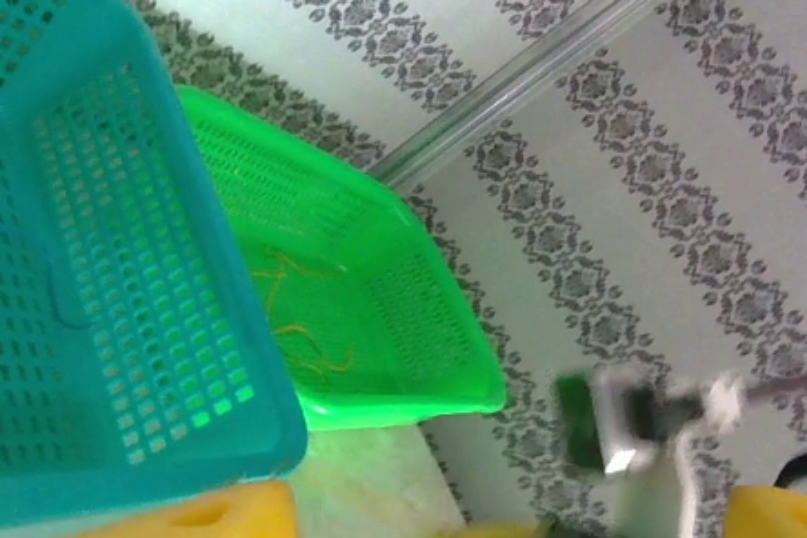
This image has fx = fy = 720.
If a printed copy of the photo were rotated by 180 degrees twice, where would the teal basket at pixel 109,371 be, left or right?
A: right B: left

B: left

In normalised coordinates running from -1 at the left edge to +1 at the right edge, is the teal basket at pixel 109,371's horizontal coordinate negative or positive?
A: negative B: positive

A: negative

